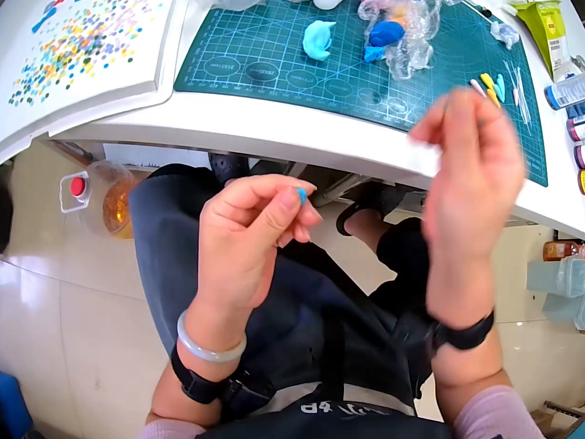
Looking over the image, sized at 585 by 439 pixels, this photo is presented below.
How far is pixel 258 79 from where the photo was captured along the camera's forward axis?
0.713 ft

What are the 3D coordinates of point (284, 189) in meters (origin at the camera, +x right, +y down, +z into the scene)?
(-0.005, -0.019, 0.181)

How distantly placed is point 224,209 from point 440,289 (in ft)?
0.579

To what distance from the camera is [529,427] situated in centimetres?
14.1

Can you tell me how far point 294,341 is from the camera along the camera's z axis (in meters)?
0.368

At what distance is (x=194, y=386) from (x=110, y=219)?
2.836 ft

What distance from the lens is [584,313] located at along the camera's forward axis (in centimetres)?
99.9

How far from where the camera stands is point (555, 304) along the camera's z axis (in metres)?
1.267

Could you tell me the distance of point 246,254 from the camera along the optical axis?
0.606 ft

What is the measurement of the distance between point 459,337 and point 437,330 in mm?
23

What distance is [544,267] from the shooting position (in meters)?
1.099

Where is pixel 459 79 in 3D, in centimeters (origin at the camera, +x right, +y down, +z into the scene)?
(17.4, -16.5, 25.8)

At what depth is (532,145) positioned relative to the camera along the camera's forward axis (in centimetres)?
27.5

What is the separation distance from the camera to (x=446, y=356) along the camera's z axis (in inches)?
9.28

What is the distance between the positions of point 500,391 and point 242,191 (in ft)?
0.989

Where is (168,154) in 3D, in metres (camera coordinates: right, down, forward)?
(-0.388, -0.200, 0.815)
